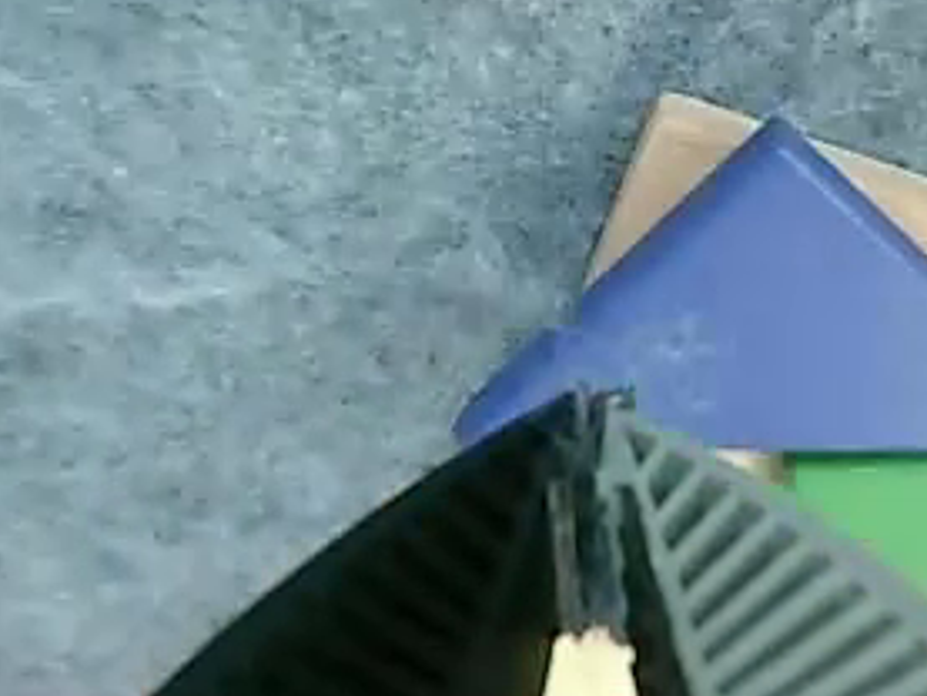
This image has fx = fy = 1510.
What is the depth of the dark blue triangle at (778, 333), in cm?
16.1
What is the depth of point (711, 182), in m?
0.15
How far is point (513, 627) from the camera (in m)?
0.11
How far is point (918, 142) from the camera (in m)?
0.16
